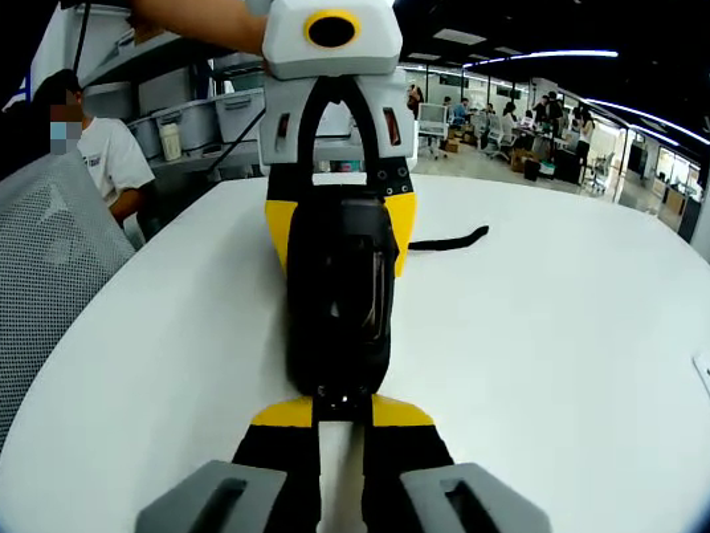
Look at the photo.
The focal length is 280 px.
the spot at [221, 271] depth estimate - 219 millimeters.
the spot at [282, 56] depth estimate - 114 millimeters.
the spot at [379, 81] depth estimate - 141 millimeters.
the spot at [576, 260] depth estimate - 236 millimeters.
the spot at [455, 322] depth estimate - 171 millimeters.
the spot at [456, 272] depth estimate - 219 millimeters.
